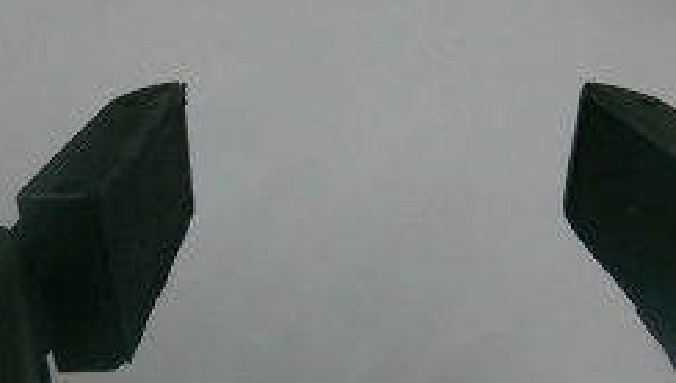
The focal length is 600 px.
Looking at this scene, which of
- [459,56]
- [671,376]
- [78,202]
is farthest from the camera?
[459,56]

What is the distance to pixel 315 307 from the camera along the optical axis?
18.6 cm

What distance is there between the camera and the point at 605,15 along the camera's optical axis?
286 millimetres

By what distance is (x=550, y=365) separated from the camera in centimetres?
17.9

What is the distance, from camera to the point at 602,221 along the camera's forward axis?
0.323 ft

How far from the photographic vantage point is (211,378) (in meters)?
0.171

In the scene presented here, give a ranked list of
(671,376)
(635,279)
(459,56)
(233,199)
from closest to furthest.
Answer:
(635,279) → (671,376) → (233,199) → (459,56)

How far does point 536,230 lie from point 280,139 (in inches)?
3.87

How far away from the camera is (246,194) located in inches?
8.29

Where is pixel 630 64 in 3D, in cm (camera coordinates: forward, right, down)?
(26.4, 13.2, -5.7)

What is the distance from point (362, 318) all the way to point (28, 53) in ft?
0.586

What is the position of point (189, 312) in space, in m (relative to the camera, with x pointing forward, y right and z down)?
(0.183, -0.045, 0.036)

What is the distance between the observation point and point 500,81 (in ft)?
0.828

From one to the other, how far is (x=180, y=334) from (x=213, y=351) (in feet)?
0.037

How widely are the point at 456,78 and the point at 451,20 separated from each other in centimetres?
4.0

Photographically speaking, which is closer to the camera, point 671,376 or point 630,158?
point 630,158

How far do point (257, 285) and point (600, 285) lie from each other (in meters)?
0.111

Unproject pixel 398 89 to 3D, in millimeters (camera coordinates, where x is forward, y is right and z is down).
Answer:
(246, 25, -42)

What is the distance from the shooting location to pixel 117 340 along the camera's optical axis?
0.257 feet

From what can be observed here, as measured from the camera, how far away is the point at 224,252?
0.643 ft

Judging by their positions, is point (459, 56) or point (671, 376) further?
point (459, 56)

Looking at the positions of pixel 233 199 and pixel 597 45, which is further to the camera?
pixel 597 45
